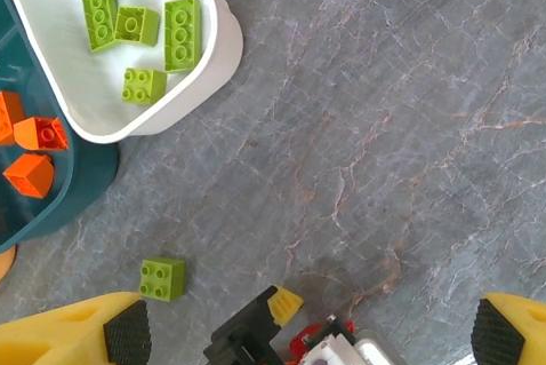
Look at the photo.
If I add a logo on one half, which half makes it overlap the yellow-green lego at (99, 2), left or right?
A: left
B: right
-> A
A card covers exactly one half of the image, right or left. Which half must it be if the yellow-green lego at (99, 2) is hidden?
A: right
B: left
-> B
